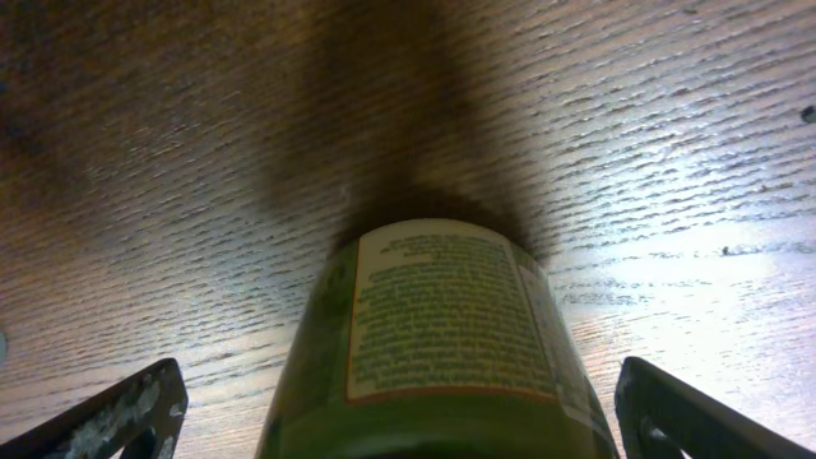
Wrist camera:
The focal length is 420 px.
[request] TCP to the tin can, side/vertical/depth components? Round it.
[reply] 0 in right, then 1 in up, then 1 in back
